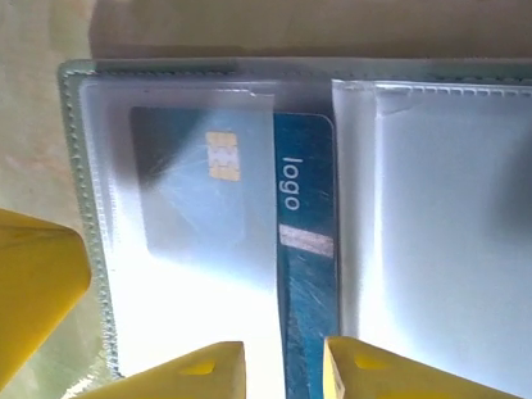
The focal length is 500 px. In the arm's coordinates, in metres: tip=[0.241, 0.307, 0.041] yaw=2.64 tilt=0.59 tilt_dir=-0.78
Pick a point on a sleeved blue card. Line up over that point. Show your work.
Sleeved blue card: pixel (304, 218)
Going straight down, the gripper lands at: (331, 314)
Gap right in the image ≈ -0.005 m
Gap up in the image ≈ 0.021 m
Image right, in the arm's axes = (cos(yaw), sin(yaw)) = (cos(2.64), sin(2.64)) = (-0.877, 0.481)
Image up, in the arm's axes = (-sin(yaw), cos(yaw)) = (-0.481, -0.877)
Move = gap right × image right + gap up × image up = -0.005 × (-0.877, 0.481) + 0.021 × (-0.481, -0.877) = (-0.006, -0.021) m
New position = tip + move = (0.241, 0.307) + (-0.006, -0.021) = (0.235, 0.286) m
Length of the move = √((-0.006)² + (-0.021)²) = 0.022 m
Lined up before the move (within 0.02 m)? 0.022 ≥ 0.02, so no
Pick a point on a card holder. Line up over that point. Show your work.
Card holder: pixel (503, 244)
Going straight down, the gripper lands at: (331, 314)
Gap right in the image ≈ 0.033 m
Gap up in the image ≈ 0.023 m
Image right, in the arm's axes = (cos(yaw), sin(yaw)) = (cos(2.64), sin(2.64)) = (-0.877, 0.481)
Image up, in the arm's axes = (-sin(yaw), cos(yaw)) = (-0.481, -0.877)
Move = gap right × image right + gap up × image up = 0.033 × (-0.877, 0.481) + 0.023 × (-0.481, -0.877) = (-0.040, -0.004) m
New position = tip + move = (0.241, 0.307) + (-0.040, -0.004) = (0.201, 0.303) m
Length of the move = √((-0.040)² + (-0.004)²) = 0.040 m
Lined up before the move (within 0.02 m)? 0.040 ≥ 0.02, so no
